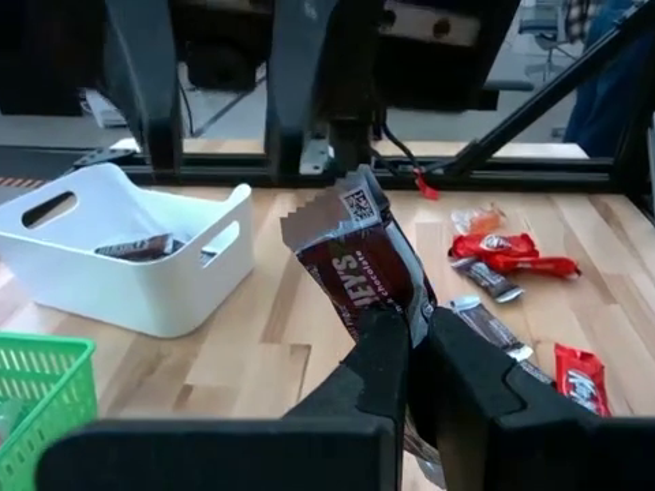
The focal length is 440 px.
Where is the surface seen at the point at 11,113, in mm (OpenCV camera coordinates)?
(-2533, -1062, 3830)

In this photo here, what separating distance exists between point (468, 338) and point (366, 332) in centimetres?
2.1

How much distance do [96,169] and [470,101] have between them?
0.43m

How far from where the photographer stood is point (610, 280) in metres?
0.40

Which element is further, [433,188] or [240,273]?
[433,188]

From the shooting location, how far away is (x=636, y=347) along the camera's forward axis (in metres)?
0.33

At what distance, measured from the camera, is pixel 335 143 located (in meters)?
0.59

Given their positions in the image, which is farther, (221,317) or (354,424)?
(221,317)

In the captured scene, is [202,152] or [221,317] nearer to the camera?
[221,317]

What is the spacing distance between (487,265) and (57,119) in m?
4.14

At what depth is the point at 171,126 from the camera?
3.04 inches

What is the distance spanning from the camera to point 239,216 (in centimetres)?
39.6

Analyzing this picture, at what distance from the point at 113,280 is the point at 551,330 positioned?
1.134 feet

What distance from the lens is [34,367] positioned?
30.7 centimetres

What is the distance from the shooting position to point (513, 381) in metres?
0.07

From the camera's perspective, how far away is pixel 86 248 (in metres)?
0.48

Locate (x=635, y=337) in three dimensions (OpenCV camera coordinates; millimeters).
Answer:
(252, 76, 335)

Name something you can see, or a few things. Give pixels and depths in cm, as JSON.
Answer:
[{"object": "dark brown-and-silver candy", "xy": [358, 259], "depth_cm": 9.5}]
